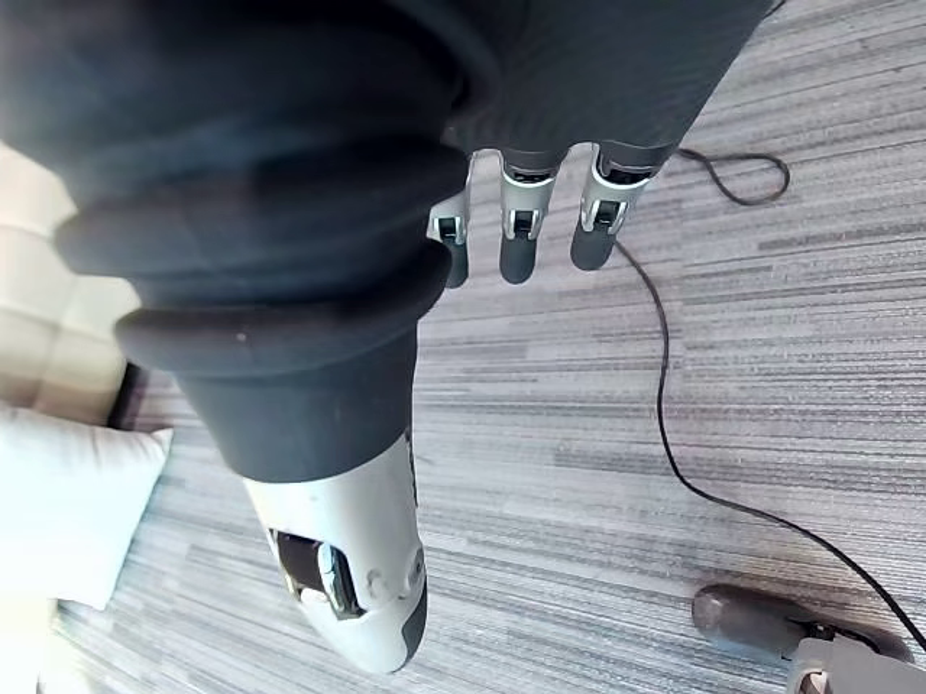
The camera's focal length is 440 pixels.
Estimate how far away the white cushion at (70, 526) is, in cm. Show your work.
Actual span ≈ 37.2 cm
Endpoints: (60, 598), (85, 426)
Span in the image = √((85 − 60)² + (598 − 426)²) = 174 px
Distance = focal length × actual span / span in the image = 440 × 37.2 / 174 = 94.1 cm
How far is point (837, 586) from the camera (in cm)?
48.8
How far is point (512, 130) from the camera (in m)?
0.08
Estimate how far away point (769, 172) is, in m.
0.63
